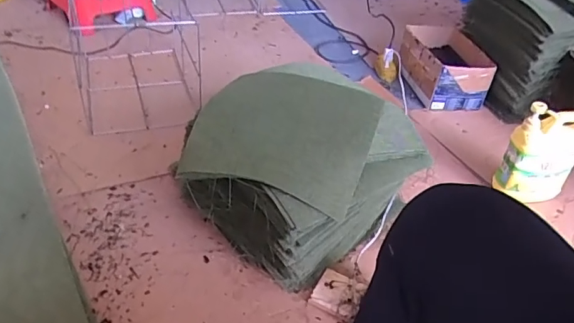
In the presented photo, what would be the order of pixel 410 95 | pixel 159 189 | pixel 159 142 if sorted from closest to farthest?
pixel 159 189, pixel 159 142, pixel 410 95

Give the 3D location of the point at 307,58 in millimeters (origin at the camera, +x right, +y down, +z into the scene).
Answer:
(66, -338, 1555)

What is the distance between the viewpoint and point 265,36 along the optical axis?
1565mm

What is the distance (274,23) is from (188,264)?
1038mm

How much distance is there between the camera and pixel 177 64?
1.397m

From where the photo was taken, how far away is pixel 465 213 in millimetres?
378

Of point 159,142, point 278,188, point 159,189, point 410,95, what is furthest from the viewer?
point 410,95

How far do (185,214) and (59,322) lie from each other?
325 mm

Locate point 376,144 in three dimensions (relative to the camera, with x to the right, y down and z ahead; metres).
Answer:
(0.157, -0.030, 0.836)

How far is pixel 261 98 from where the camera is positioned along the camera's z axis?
88.9 centimetres

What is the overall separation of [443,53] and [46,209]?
1206mm

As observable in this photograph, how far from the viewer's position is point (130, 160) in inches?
42.64

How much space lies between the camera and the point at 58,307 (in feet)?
2.362

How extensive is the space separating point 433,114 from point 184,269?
0.828 m

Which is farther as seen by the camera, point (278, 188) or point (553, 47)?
point (553, 47)

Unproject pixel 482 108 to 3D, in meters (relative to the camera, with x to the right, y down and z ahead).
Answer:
(0.564, -0.152, 1.361)

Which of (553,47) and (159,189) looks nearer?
(159,189)

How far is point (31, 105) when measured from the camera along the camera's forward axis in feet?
4.018

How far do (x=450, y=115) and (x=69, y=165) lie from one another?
39.06 inches

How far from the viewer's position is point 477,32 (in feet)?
4.377

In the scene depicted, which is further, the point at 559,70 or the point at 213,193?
the point at 559,70

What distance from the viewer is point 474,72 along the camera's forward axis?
127.5 centimetres

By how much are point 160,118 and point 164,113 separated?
2.5 centimetres
